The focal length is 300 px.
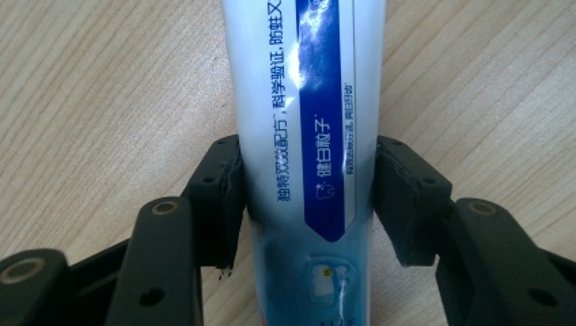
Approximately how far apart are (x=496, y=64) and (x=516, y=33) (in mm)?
11

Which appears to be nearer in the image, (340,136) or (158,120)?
(340,136)

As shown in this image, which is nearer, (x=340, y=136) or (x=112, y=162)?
(x=340, y=136)

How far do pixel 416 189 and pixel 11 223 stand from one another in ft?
0.474

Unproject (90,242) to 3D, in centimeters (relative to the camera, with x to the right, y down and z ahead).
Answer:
(-7.8, 3.1, 11.5)

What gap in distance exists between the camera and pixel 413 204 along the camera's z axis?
0.069 metres

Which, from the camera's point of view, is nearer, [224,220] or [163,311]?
[163,311]

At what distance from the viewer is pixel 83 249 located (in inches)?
4.55

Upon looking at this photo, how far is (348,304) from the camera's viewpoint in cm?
8.3

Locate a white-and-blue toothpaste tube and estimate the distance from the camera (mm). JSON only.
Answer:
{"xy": [309, 136], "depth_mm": 72}

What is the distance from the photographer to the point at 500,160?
0.349 feet

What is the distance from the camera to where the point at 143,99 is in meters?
0.102

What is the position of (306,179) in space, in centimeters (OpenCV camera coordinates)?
(0.5, 0.4, 7.5)

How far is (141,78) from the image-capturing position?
100 mm

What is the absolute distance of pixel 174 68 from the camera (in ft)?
0.327

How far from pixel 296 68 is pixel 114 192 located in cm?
8.6

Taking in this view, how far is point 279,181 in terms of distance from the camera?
7.6 centimetres

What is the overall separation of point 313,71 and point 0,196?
126mm
